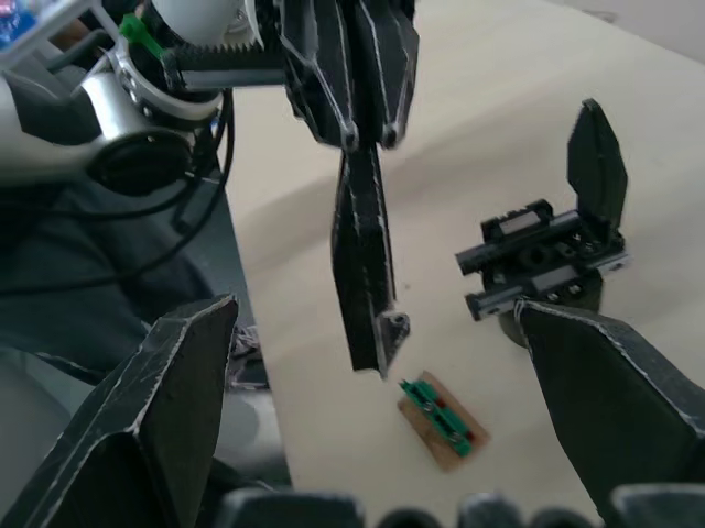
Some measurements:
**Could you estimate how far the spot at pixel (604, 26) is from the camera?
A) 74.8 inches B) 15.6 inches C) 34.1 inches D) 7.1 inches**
B)

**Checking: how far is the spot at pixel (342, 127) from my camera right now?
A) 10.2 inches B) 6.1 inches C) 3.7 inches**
C)

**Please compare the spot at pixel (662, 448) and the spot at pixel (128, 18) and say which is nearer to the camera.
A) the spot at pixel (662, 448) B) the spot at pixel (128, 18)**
A)

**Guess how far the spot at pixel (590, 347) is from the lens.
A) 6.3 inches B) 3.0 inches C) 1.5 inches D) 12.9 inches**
B)

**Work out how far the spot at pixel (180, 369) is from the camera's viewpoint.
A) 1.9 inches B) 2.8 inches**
B)

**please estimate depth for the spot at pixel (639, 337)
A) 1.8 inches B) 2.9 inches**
B)

